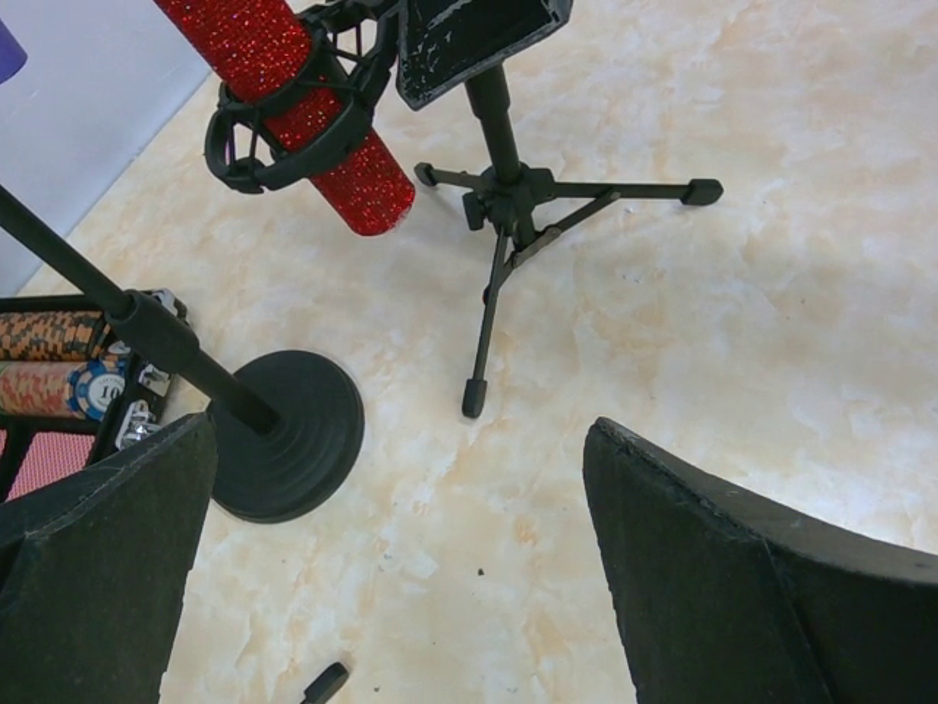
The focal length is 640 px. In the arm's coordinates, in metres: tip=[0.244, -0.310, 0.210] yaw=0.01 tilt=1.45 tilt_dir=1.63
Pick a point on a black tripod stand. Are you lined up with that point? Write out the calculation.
Black tripod stand: at (513, 187)
Spot straight below the gripper: (534, 600)
Offset right in the picture ≈ 0.025 m (measured parallel to the ground, though from here the point appears left of the landing spot)
Offset up in the picture ≈ 0.192 m
Picture right, in the arm's axes = (cos(yaw), sin(yaw)) = (cos(0.01), sin(0.01)) = (1.000, 0.010)
Picture up, in the arm's axes = (-sin(yaw), cos(yaw)) = (-0.010, 1.000)
Move = offset right × picture right + offset up × picture up = 0.025 × (1.000, 0.010) + 0.192 × (-0.010, 1.000) = (0.023, 0.192) m
Goal = tip + move = (0.244, -0.310) + (0.023, 0.192) = (0.267, -0.118) m
Length of the move = √(0.023² + 0.192²) = 0.193 m
Lined up (within 0.02 m)? 0.193 ≥ 0.02, so no
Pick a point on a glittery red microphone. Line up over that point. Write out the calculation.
Glittery red microphone: at (246, 35)
Spot straight below the gripper: (534, 600)
Offset right in the picture ≈ -0.040 m
Offset up in the picture ≈ 0.136 m
Picture right, in the arm's axes = (cos(yaw), sin(yaw)) = (cos(0.01), sin(0.01)) = (1.000, 0.010)
Picture up, in the arm's axes = (-sin(yaw), cos(yaw)) = (-0.010, 1.000)
Move = offset right × picture right + offset up × picture up = -0.040 × (1.000, 0.010) + 0.136 × (-0.010, 1.000) = (-0.041, 0.136) m
Goal = tip + move = (0.244, -0.310) + (-0.041, 0.136) = (0.203, -0.174) m
Length of the move = √((-0.041)² + 0.136²) = 0.142 m
Lined up before the move (within 0.02 m)? 0.142 ≥ 0.02, so no
